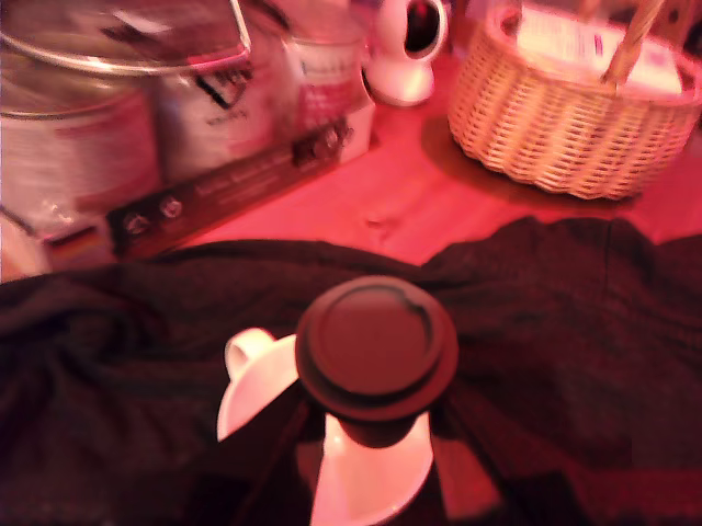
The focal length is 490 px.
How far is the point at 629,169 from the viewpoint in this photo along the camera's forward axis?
446 millimetres

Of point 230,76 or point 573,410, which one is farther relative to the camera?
point 230,76

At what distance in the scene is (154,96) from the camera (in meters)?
0.294

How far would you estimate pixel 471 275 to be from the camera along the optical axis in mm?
323

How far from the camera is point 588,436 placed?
0.266m

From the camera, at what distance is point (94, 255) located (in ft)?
0.987

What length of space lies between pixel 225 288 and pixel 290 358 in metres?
0.091

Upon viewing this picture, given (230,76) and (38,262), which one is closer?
(38,262)

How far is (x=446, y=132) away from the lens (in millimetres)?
549

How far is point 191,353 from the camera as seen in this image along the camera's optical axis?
27.1 cm

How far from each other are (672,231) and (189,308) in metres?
0.439

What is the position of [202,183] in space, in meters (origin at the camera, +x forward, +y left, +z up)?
(0.342, 0.105, 0.058)

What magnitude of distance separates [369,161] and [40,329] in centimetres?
32.2

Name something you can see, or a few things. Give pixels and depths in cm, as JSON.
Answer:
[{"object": "wicker basket", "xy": [576, 121], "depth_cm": 41.8}, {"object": "table", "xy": [384, 197], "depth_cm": 44.1}, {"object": "dark coffee capsule", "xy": [375, 346], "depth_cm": 9.3}]

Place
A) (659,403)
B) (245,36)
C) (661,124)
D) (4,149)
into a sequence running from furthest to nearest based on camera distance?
(661,124) > (245,36) > (659,403) > (4,149)

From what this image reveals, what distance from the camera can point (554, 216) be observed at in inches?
18.01

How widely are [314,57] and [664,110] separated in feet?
0.948

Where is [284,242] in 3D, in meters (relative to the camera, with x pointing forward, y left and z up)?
(0.335, 0.047, 0.017)
